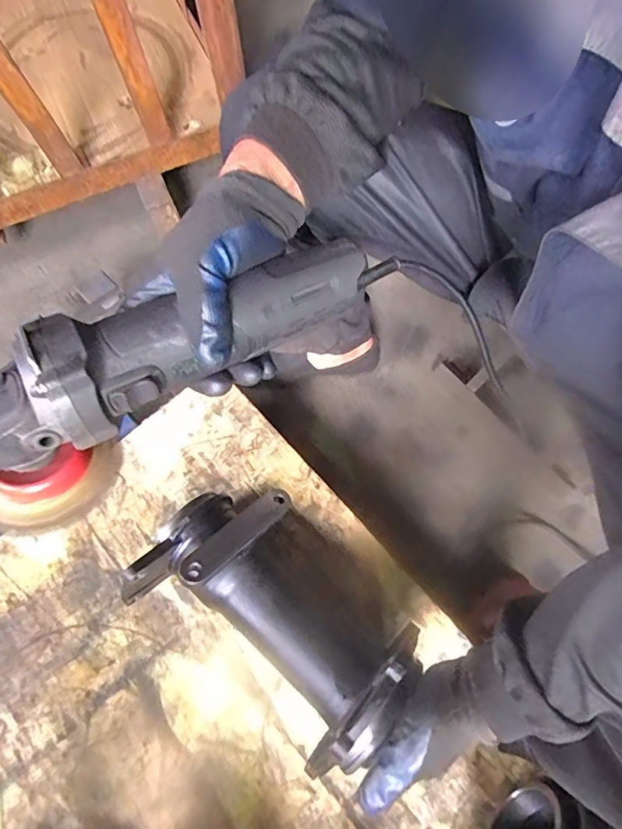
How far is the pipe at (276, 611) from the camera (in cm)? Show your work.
Endpoints: (170, 518), (392, 726)
True size ≈ 32.3 cm
Size in pixels = √((392 - 170)² + (726 - 518)²) = 304 px
Focal length ≈ 480 px
Depth = focal length × true size / size in pixels = 480 × 32.3 / 304 = 51.0 cm
